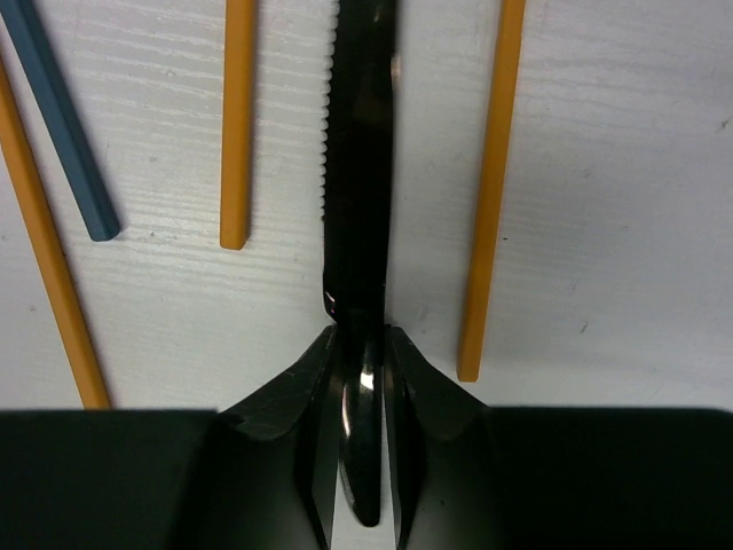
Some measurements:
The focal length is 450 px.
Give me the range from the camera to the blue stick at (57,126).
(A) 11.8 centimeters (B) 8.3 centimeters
(A)
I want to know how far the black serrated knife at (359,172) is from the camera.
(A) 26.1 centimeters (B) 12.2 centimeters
(B)
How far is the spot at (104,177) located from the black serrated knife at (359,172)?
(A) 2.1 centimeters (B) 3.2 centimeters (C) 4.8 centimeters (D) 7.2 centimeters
(D)
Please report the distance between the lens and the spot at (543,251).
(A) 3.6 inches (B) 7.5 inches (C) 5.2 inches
(C)
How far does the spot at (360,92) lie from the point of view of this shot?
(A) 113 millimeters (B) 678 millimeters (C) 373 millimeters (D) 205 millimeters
(A)
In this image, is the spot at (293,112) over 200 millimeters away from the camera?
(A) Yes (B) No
(B)
